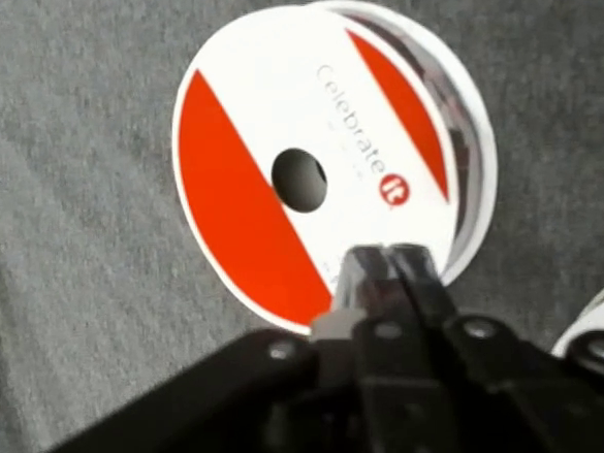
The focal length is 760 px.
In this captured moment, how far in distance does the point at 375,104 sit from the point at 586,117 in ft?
0.175

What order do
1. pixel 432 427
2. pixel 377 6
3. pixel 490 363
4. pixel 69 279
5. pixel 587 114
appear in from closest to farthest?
1. pixel 432 427
2. pixel 490 363
3. pixel 587 114
4. pixel 377 6
5. pixel 69 279

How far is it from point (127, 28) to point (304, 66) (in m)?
0.102

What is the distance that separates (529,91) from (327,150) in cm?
5.5

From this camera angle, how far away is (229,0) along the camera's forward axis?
24.9cm

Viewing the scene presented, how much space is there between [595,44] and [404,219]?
0.210 ft

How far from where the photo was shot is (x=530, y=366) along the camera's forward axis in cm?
11.8

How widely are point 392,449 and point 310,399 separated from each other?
31 mm

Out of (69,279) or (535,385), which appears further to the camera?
(69,279)

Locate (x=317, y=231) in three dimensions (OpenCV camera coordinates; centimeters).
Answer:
(0.4, 0.2, 22.6)

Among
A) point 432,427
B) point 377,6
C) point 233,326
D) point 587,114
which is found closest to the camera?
point 432,427

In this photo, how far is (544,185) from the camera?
0.209 meters

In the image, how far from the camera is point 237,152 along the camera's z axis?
0.765 feet

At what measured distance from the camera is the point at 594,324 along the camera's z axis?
189 millimetres

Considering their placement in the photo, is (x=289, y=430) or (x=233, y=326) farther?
(x=233, y=326)

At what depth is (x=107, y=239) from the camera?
1.064 feet

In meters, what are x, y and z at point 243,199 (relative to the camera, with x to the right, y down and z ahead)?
(-0.019, -0.009, 0.239)

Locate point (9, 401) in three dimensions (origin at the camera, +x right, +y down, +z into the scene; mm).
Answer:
(-164, 98, 416)

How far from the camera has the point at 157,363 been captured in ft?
1.086

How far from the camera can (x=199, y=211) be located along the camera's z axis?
0.252m

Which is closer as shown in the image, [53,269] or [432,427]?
[432,427]

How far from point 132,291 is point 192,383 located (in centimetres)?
22.3

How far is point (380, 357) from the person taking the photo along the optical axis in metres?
0.119
